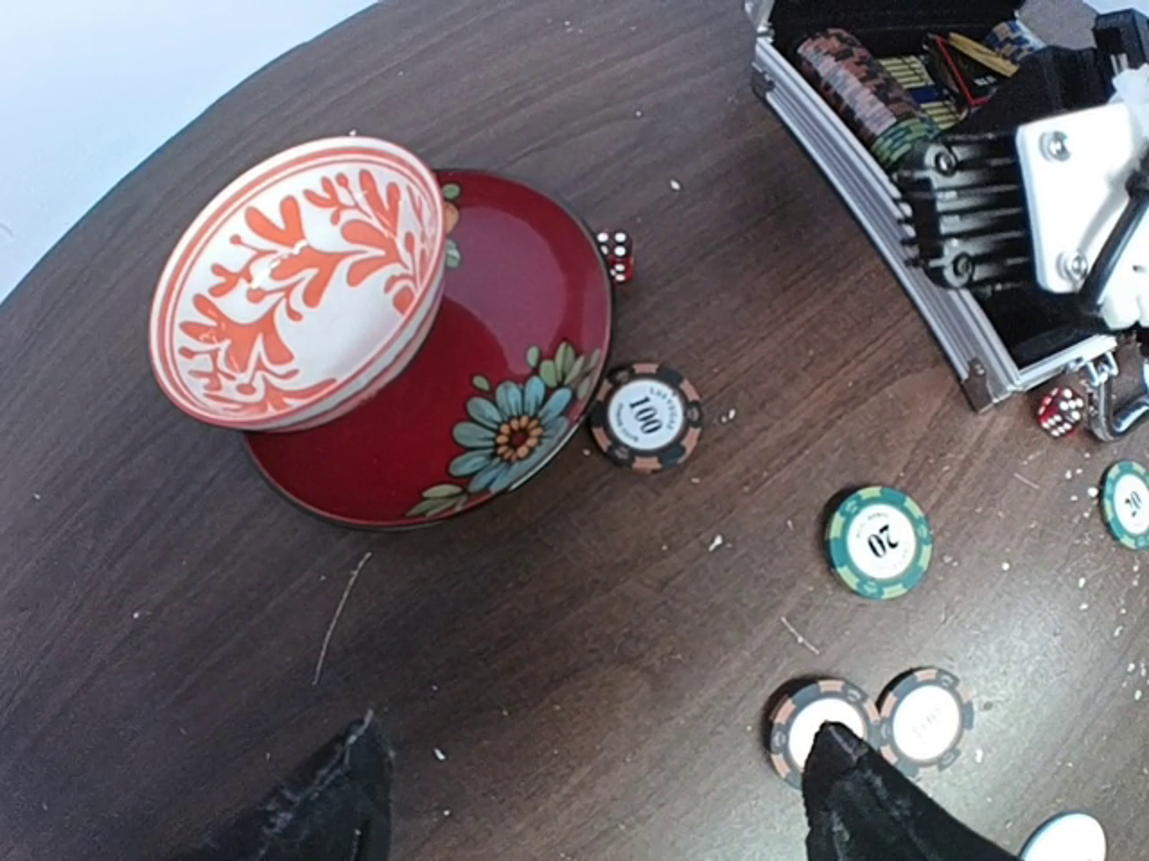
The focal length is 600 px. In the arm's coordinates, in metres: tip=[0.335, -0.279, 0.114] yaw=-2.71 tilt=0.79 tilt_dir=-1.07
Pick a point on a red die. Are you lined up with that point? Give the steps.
Red die: at (616, 246)
Where the gripper would land, going straight down: (617, 715)
Gap right in the picture ≈ 0.002 m
Gap up in the picture ≈ 0.171 m
Picture right, in the arm's axes = (cos(yaw), sin(yaw)) = (cos(-2.71), sin(-2.71)) = (-0.908, -0.418)
Picture up, in the arm's axes = (-sin(yaw), cos(yaw)) = (0.418, -0.908)
Move = gap right × picture right + gap up × picture up = 0.002 × (-0.908, -0.418) + 0.171 × (0.418, -0.908) = (0.070, -0.156) m
Goal = tip + move = (0.335, -0.279) + (0.070, -0.156) = (0.405, -0.435) m
Length of the move = √(0.070² + (-0.156)²) = 0.171 m
Lined up (within 0.02 m)? 0.171 ≥ 0.02, so no
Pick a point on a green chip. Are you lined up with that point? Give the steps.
Green chip: at (1115, 506)
Where the gripper would land, going straight down: (617, 715)
Gap right in the picture ≈ 0.216 m
Gap up in the picture ≈ 0.062 m
Picture right, in the arm's axes = (cos(yaw), sin(yaw)) = (cos(-2.71), sin(-2.71)) = (-0.908, -0.418)
Picture up, in the arm's axes = (-sin(yaw), cos(yaw)) = (0.418, -0.908)
Move = gap right × picture right + gap up × picture up = 0.216 × (-0.908, -0.418) + 0.062 × (0.418, -0.908) = (-0.170, -0.147) m
Goal = tip + move = (0.335, -0.279) + (-0.170, -0.147) = (0.165, -0.426) m
Length of the move = √((-0.170)² + (-0.147)²) = 0.225 m
Lined up (within 0.02 m)? 0.225 ≥ 0.02, so no
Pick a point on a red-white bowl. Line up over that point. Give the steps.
Red-white bowl: at (300, 287)
Where the gripper would land, going straight down: (617, 715)
Gap right in the picture ≈ -0.127 m
Gap up in the picture ≈ 0.155 m
Picture right, in the arm's axes = (cos(yaw), sin(yaw)) = (cos(-2.71), sin(-2.71)) = (-0.908, -0.418)
Picture up, in the arm's axes = (-sin(yaw), cos(yaw)) = (0.418, -0.908)
Move = gap right × picture right + gap up × picture up = -0.127 × (-0.908, -0.418) + 0.155 × (0.418, -0.908) = (0.180, -0.088) m
Goal = tip + move = (0.335, -0.279) + (0.180, -0.088) = (0.515, -0.367) m
Length of the move = √(0.180² + (-0.088)²) = 0.200 m
Lined up to begin with (within 0.02 m)? 0.200 ≥ 0.02, so no
